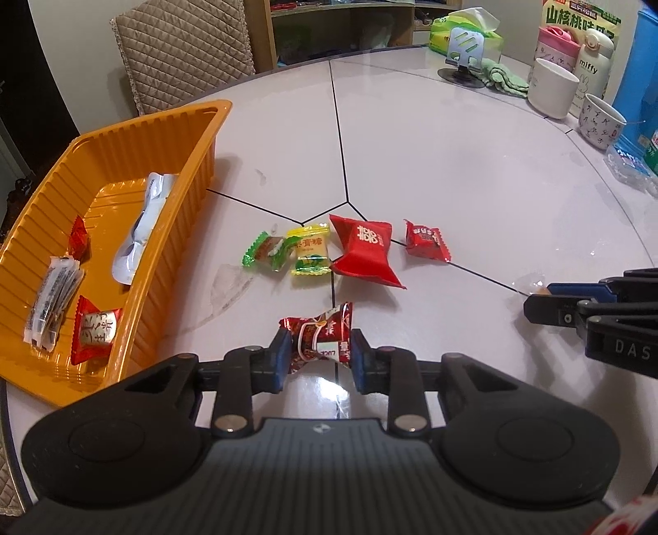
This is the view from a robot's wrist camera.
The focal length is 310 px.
As seen in the photo, which lies farther from the camera: the green candy at (265, 251) or the phone stand at (464, 54)?
a: the green candy
b: the phone stand
Answer:
b
What's nearer the camera in this picture, the green cloth at (503, 78) or the yellow candy at (309, 255)?
a: the green cloth
b: the yellow candy
Answer:
b
Find the difference in distance from the camera, the white sachet at (142, 230) versus the red-and-gold candy at (96, 336).
a: 3.0 cm
b: 13.1 cm
c: 1.4 cm
d: 6.2 cm
Answer:
d
